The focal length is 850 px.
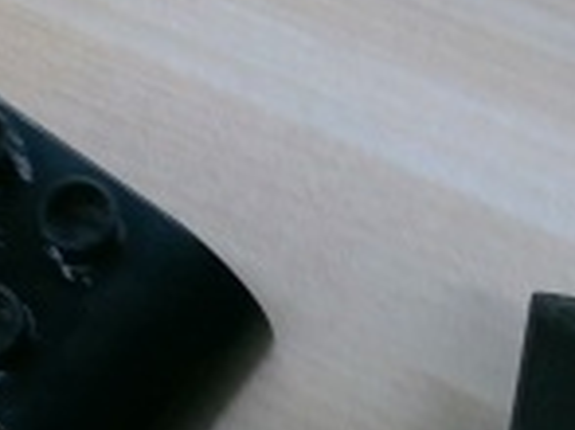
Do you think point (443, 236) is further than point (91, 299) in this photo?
Yes

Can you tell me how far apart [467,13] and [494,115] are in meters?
0.018

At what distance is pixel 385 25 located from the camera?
13.9cm

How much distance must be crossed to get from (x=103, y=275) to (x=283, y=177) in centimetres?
3.7

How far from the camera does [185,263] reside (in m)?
0.100

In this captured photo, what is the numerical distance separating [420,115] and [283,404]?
0.158 ft

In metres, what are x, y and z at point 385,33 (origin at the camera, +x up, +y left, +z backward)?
(0.028, -0.014, -0.138)

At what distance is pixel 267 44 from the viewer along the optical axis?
135 mm

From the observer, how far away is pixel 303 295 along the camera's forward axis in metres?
0.119

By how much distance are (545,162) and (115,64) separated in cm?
6.5

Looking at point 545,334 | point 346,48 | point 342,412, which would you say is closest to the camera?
point 545,334

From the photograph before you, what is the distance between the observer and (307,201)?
12.5cm

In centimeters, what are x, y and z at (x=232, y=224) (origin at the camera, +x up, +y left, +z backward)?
(-0.2, 0.8, -12.2)

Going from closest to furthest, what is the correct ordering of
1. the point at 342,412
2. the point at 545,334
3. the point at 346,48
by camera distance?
the point at 545,334 → the point at 342,412 → the point at 346,48

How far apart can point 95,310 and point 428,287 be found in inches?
1.87

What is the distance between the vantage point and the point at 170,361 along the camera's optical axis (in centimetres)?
9.8

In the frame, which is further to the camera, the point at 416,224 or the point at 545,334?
the point at 416,224

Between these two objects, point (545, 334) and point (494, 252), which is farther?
point (494, 252)

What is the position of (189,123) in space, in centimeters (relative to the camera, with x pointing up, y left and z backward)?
(1.4, 1.5, -12.8)

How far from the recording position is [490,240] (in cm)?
12.5

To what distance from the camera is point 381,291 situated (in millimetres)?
120

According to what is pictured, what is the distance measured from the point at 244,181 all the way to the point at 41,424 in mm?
49

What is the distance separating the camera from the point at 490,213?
4.98 inches
